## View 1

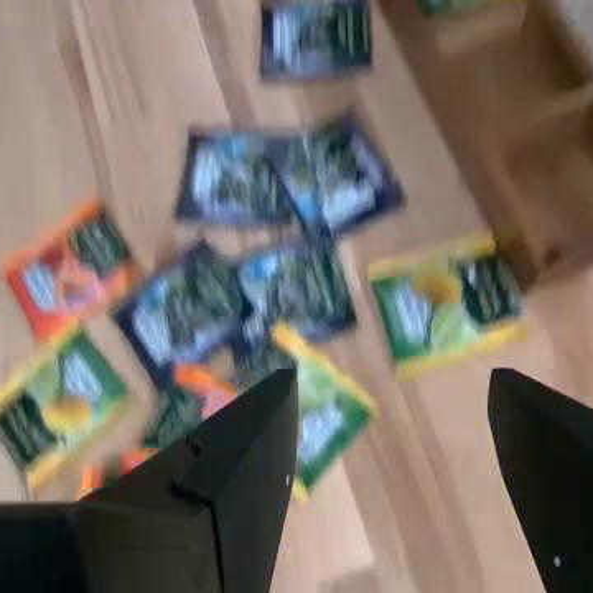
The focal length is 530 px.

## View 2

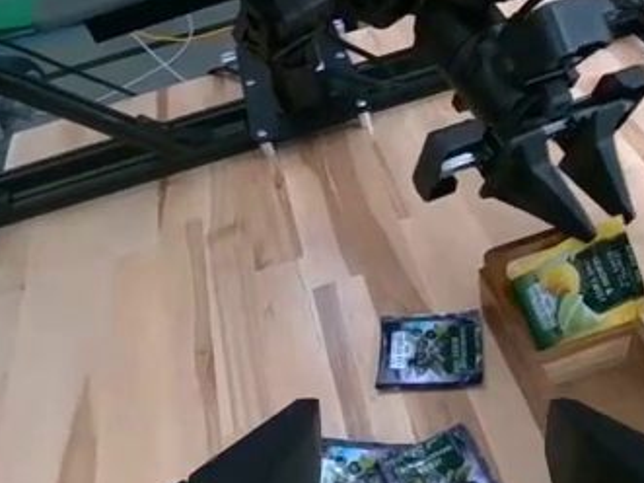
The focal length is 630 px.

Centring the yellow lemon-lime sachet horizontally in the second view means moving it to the left.
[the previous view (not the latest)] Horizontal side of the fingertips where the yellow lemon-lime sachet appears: right
